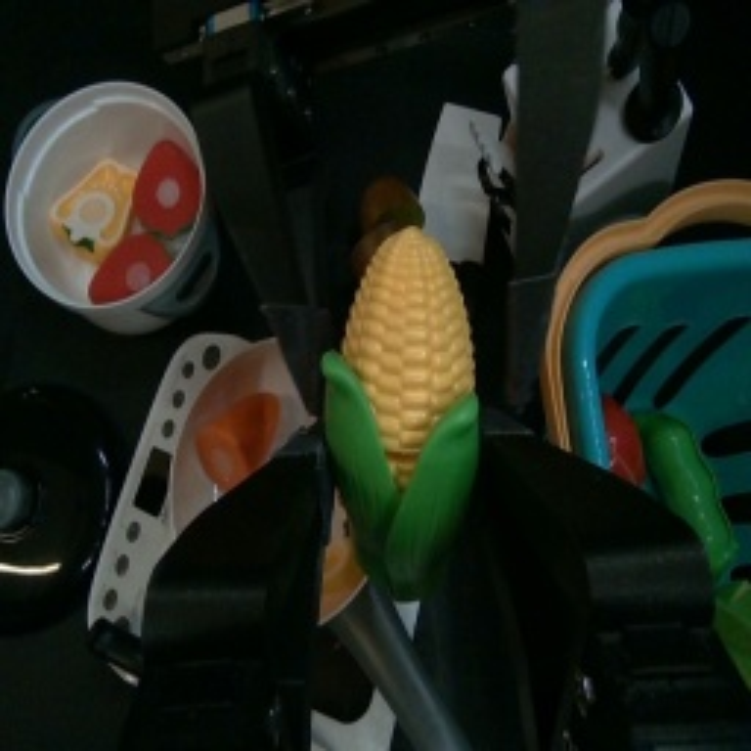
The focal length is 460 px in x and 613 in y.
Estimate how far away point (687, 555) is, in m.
0.072
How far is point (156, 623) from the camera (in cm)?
7.1
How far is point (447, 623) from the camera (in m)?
0.284
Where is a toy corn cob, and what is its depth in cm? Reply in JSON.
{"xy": [400, 415], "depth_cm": 10.4}
